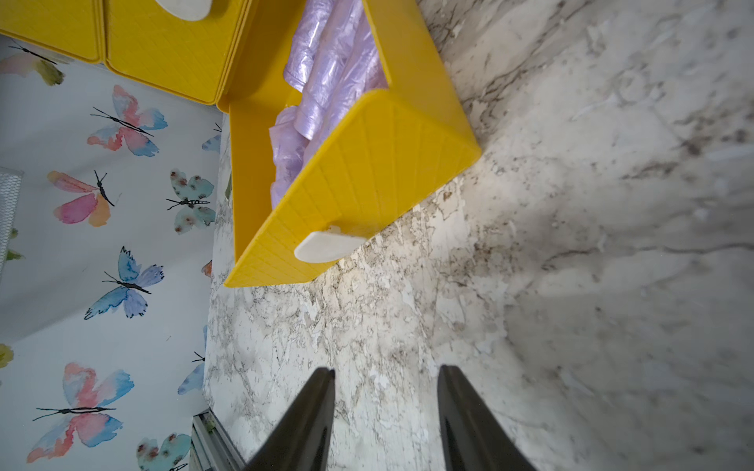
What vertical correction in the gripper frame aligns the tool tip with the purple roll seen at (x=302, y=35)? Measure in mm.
123 up
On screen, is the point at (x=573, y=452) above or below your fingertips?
Below
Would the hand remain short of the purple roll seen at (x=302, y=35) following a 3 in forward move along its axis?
Yes
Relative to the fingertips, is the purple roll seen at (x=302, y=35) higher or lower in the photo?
Higher
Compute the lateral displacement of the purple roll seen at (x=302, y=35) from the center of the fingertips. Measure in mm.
58 left
